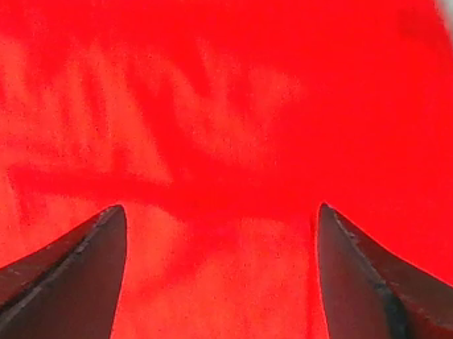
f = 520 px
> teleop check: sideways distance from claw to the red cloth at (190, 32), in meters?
0.015 m to the left, more or less.
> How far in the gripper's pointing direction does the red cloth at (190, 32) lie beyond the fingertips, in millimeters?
About 95 mm, forward only.
